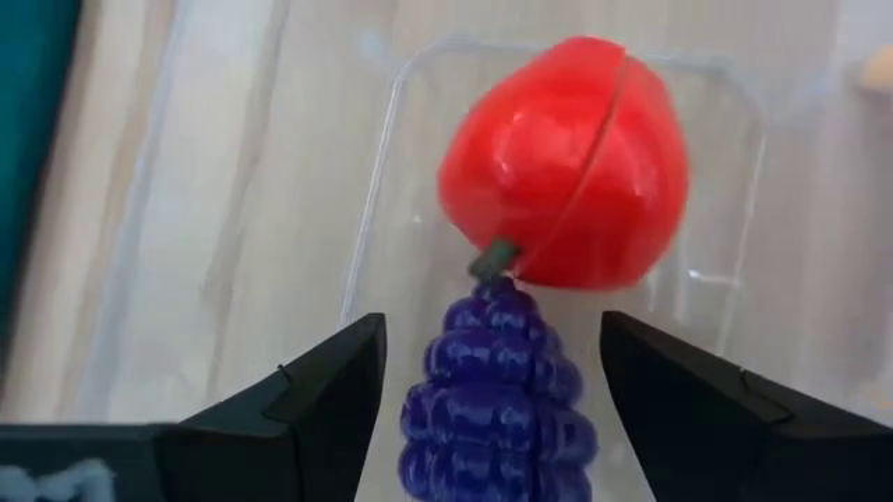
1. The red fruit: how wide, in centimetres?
5.5 cm
